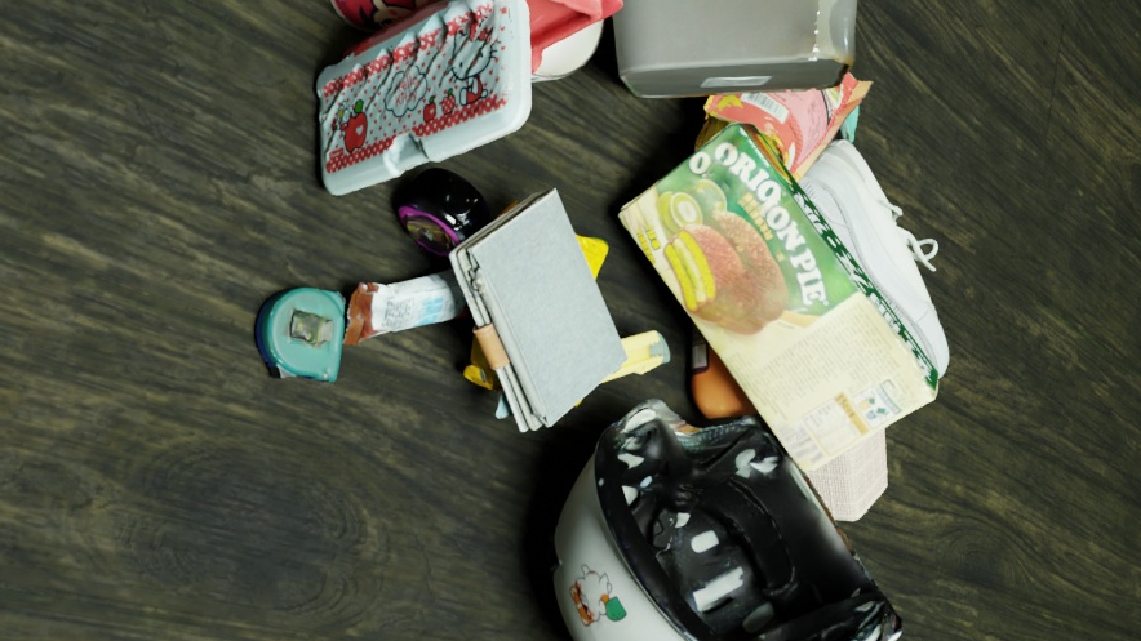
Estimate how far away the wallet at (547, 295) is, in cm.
76.9
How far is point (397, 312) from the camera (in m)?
0.751
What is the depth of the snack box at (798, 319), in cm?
86.7
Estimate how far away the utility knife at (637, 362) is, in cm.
82.4
